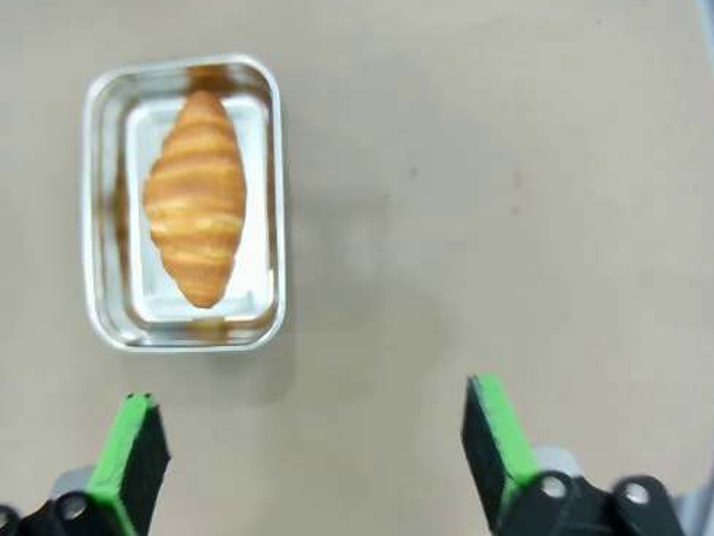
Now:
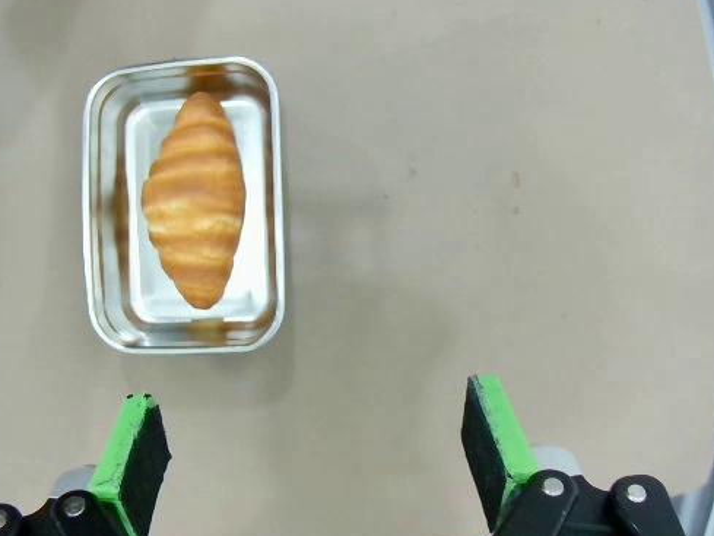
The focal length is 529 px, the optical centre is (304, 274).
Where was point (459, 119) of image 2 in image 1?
[459, 119]
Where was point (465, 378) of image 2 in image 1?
[464, 379]
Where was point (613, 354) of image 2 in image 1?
[613, 354]
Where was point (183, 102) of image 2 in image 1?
[184, 102]
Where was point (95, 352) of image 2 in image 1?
[97, 352]
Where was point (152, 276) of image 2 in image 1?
[154, 275]
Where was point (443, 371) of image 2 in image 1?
[443, 371]
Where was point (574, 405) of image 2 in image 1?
[574, 405]
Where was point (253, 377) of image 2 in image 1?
[253, 376]
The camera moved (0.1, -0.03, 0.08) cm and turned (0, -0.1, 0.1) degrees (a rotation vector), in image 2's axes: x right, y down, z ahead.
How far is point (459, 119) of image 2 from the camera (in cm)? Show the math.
In image 1: (459, 119)
Lens distortion: too large to triangulate
Estimated depth ≈ 36.3 cm
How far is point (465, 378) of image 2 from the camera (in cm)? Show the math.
In image 1: (464, 379)
Lens distortion: small
With the camera's turn undone = (464, 379) rotated by (0, 0.1, -0.1) degrees = (465, 379)
Shift in y = 379 - 378 = 1 px, too small to triangulate
Estimated depth ≈ 37.6 cm
